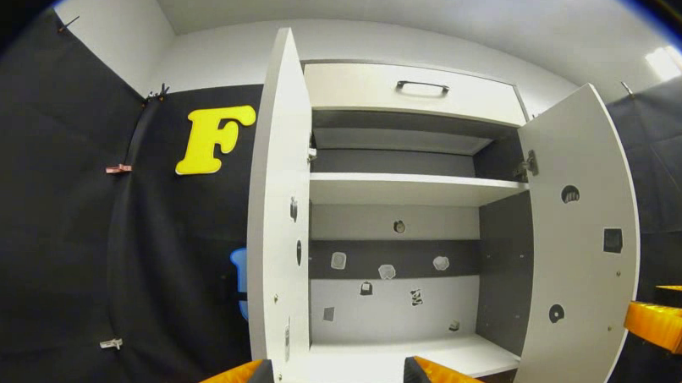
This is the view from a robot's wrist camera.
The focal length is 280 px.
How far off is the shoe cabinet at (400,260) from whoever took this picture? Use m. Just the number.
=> 0.721
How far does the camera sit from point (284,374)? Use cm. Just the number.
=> 22.3
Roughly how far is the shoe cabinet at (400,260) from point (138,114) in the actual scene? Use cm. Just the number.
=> 117.0
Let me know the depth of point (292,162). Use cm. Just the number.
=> 32.8
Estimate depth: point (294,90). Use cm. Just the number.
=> 33.5
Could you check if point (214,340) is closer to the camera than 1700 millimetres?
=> yes
